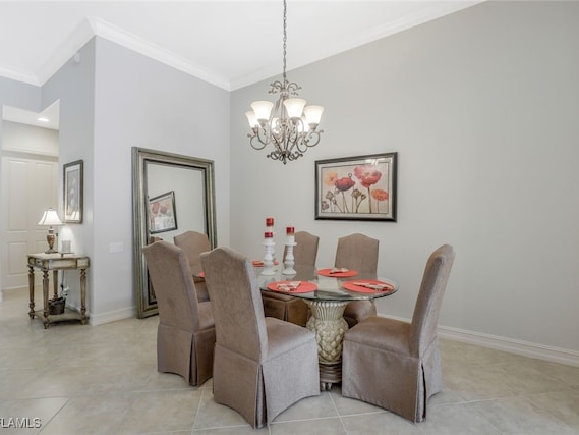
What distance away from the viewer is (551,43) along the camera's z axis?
274cm

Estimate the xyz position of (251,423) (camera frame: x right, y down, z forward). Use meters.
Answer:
(-0.22, 1.20, 1.88)

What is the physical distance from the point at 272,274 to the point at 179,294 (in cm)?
76

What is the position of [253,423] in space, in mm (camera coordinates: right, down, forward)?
(-205, 1190, 1860)

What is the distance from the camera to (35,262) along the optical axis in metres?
3.89

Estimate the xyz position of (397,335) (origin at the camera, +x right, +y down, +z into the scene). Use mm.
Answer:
(700, 766, 2066)

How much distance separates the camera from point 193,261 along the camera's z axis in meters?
3.69

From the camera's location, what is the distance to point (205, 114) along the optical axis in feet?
16.1

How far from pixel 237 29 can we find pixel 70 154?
261 cm

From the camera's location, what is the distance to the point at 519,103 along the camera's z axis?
9.43 feet

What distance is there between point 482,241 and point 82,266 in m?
4.28

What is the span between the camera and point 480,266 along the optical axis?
3.09m

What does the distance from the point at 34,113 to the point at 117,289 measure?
10.7 feet

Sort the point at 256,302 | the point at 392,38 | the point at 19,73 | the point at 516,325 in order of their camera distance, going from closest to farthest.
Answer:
the point at 256,302 → the point at 516,325 → the point at 392,38 → the point at 19,73

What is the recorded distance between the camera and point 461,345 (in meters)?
3.09

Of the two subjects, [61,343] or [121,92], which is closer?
[61,343]

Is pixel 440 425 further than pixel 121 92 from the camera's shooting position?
No

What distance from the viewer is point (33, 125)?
5.63 m

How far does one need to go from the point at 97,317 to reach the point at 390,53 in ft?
14.7

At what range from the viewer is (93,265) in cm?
370

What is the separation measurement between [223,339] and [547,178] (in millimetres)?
2980

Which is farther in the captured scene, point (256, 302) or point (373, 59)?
point (373, 59)

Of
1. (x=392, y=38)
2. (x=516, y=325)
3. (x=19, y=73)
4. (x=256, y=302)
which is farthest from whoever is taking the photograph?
(x=19, y=73)
